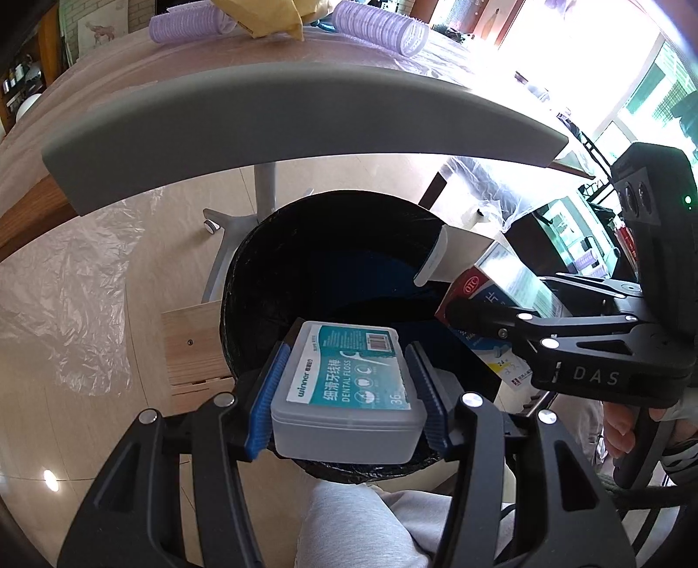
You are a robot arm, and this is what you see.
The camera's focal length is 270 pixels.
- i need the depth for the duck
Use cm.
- This photo doesn't show any duck.
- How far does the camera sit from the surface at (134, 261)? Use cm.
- Approx. 74.1 cm
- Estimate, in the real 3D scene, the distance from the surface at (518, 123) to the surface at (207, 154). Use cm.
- Approx. 13.6 cm
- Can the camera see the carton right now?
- Yes
